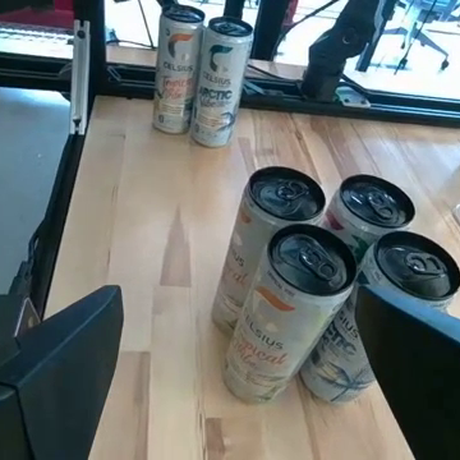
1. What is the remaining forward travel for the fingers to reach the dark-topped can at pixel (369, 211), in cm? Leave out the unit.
17.5
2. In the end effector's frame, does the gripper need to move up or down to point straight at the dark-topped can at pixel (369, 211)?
down
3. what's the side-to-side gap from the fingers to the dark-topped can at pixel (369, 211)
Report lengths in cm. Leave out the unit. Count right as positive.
10.1
